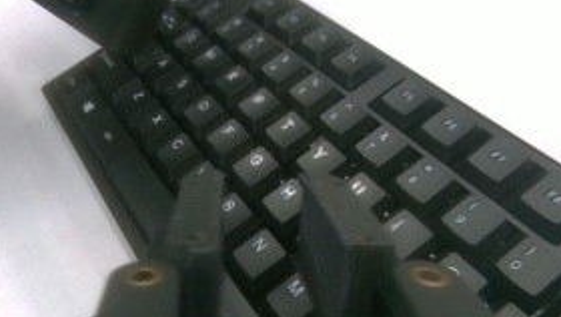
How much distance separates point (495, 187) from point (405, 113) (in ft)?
0.127

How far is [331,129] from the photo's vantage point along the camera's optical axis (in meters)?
0.166

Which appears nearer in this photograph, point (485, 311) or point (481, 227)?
point (485, 311)

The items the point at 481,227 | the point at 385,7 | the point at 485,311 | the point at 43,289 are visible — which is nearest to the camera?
the point at 485,311

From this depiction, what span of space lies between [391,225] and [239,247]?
49mm

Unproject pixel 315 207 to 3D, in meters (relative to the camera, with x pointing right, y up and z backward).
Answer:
(0.007, -0.010, -0.093)

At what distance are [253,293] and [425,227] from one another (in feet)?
0.187

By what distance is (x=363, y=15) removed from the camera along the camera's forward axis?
0.234 m

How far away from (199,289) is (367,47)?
0.478ft

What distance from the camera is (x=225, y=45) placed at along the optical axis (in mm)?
204

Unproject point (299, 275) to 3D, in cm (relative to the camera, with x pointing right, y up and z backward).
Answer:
(0.6, -3.6, -13.4)

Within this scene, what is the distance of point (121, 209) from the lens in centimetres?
16.5

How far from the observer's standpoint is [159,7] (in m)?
0.119

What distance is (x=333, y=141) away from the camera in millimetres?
167

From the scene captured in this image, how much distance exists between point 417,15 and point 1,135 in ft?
0.737

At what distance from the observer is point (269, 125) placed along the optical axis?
0.175 m

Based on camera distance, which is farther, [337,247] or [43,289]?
[43,289]

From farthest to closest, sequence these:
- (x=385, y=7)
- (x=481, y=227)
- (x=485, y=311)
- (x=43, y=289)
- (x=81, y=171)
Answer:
(x=385, y=7)
(x=81, y=171)
(x=43, y=289)
(x=481, y=227)
(x=485, y=311)

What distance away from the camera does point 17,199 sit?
7.54 inches

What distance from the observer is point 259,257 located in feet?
0.462

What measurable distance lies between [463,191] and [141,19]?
0.366 feet

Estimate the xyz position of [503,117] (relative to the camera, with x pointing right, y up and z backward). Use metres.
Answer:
(0.088, 0.016, -0.187)

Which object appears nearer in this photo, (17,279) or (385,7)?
(17,279)
